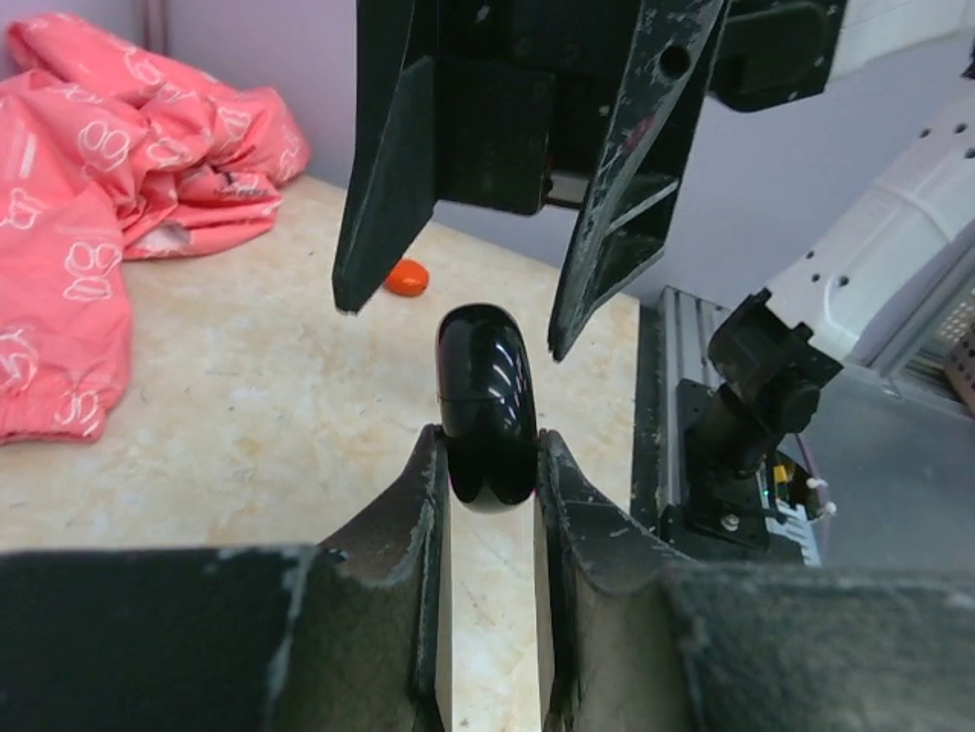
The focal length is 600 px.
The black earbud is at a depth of 125 mm.
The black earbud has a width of 19 mm.
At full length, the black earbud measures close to 45 mm.
